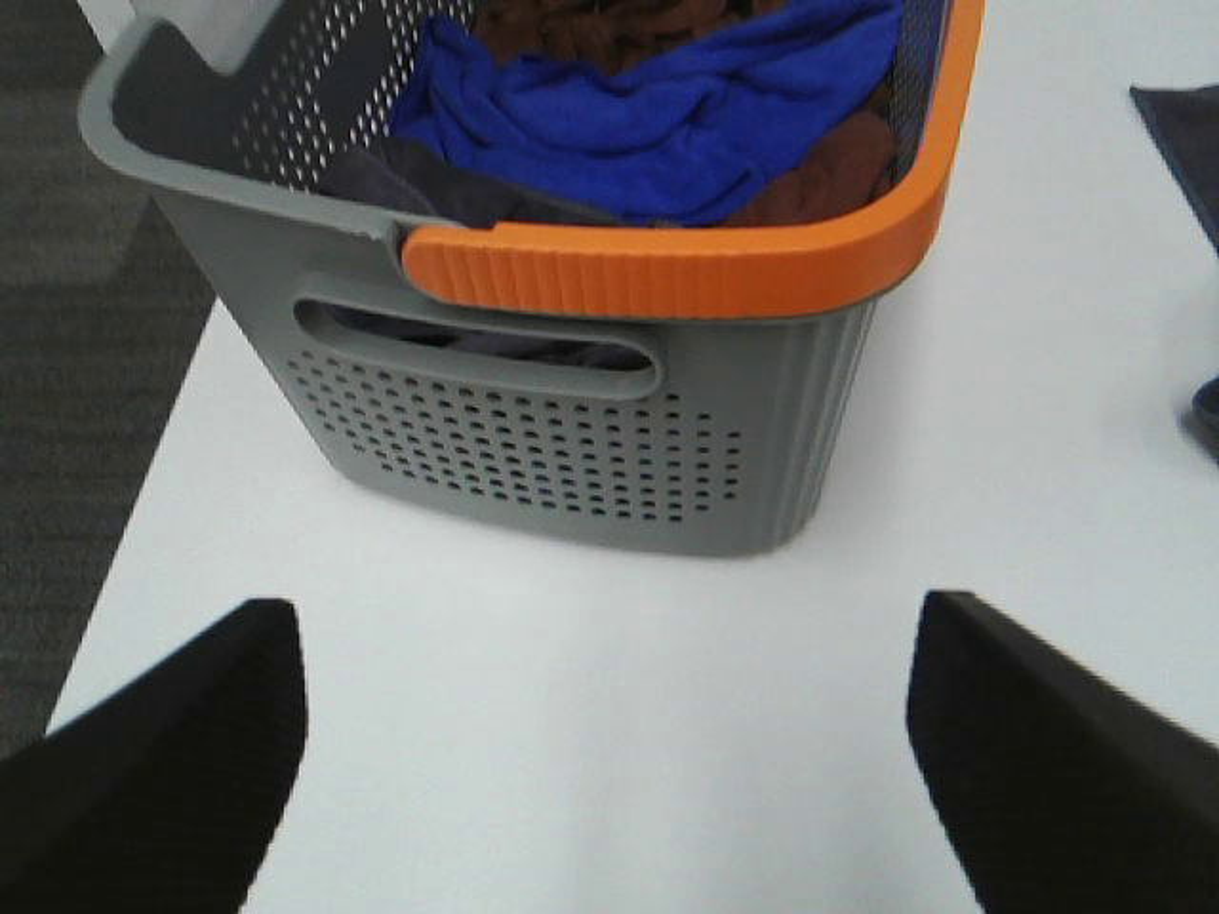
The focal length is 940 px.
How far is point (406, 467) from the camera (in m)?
0.39
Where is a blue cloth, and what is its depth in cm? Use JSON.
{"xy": [675, 138], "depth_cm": 50.0}
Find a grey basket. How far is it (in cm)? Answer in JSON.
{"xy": [696, 452], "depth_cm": 32.7}
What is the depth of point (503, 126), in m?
0.49
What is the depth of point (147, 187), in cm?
27.3
